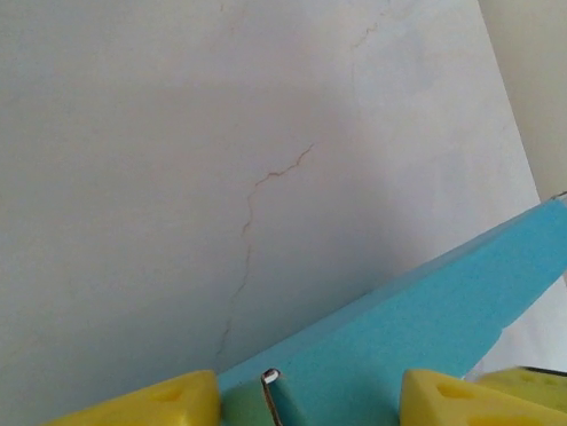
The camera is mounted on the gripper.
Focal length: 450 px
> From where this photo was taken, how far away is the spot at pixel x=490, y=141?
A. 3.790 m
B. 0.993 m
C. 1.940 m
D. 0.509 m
D.
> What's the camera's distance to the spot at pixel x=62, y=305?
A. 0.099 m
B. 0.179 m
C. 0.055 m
B.
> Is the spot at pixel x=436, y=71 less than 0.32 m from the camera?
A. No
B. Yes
A.
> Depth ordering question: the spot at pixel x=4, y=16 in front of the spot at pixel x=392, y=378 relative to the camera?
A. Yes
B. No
B.
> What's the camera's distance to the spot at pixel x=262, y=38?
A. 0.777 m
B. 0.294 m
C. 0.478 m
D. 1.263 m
B.
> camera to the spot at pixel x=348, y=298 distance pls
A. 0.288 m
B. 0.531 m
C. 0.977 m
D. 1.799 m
A.
